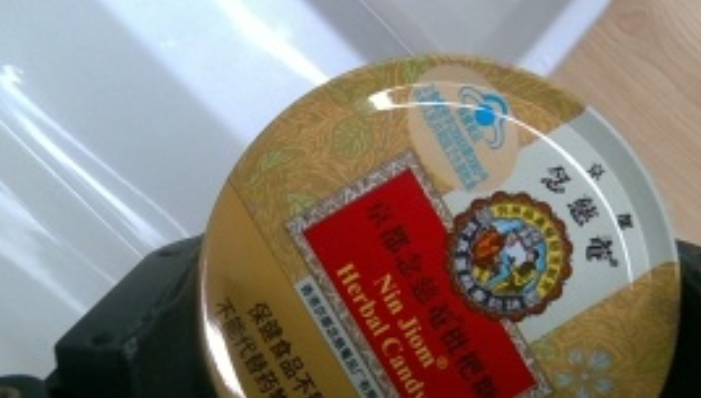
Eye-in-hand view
What is the distance between the camera and the spot at [691, 113]? Answer in centimetres.

26.1 cm

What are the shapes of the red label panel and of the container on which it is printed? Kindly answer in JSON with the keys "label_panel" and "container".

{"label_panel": "rectangular", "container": "round"}

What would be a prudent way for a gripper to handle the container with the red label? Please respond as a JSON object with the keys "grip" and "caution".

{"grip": "Grasp the container by opposite sides of its rim with moderate, even force.", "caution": "The surface is glossy and may be slippery, so avoid squeezing hard enough to dent it or loosen a lid."}

So how far away from us is the round gold candy tin at [443, 291] in this picture? Answer in centimetres.

7.7 cm

what's the real distance the spot at [670, 297] to the round gold candy tin at [443, 291]
Answer in centimetres.

3.2 cm

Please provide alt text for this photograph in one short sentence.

A decorated Nin Jiom Herbal Candy tin is seen close up, with black gripper parts at its sides.

